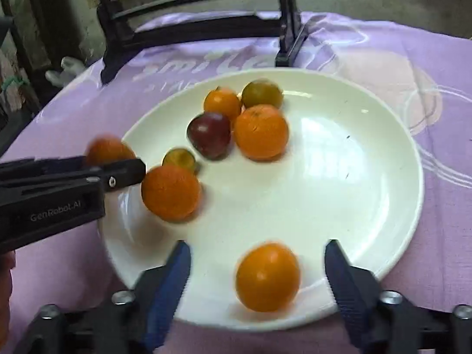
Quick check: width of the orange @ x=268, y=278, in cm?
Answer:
3.3 centimeters wide.
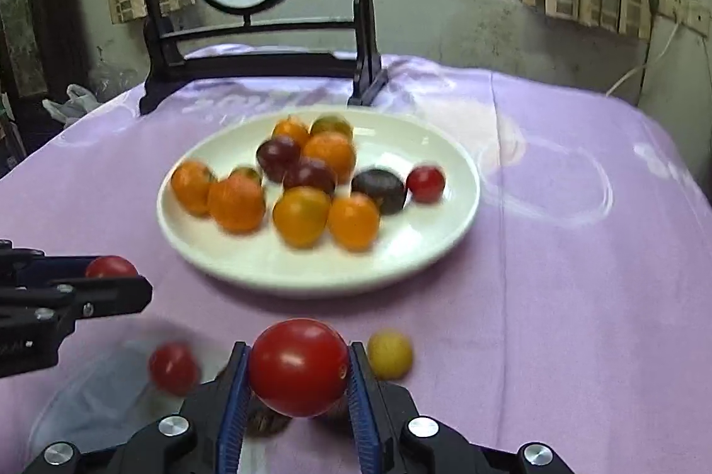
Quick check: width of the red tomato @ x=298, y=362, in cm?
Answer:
2.8 centimeters wide.
